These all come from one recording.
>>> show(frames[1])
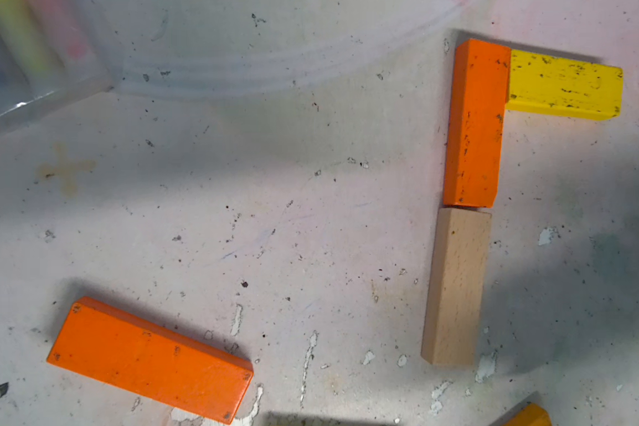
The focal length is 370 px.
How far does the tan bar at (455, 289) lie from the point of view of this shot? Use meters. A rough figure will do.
~0.22 m.
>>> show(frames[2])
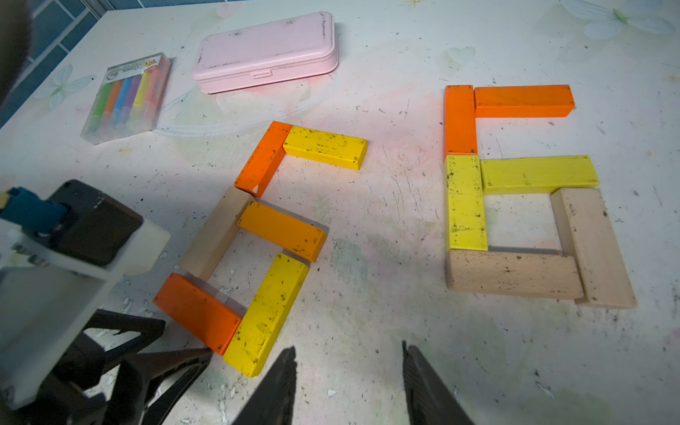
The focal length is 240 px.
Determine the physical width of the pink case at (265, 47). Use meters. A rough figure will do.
~0.09 m.
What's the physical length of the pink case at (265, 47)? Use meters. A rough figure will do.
~0.20 m.
